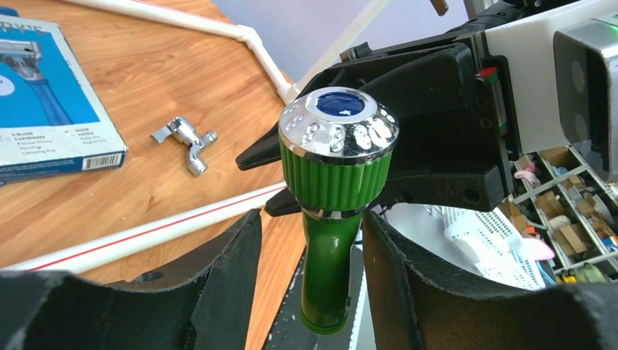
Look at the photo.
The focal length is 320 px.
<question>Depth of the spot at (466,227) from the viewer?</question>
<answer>Approximately 35.6 inches.</answer>
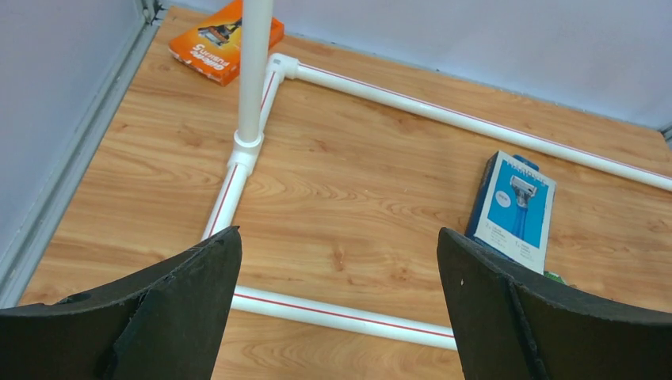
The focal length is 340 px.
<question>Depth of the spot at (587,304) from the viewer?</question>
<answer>Approximately 2.9 inches.</answer>
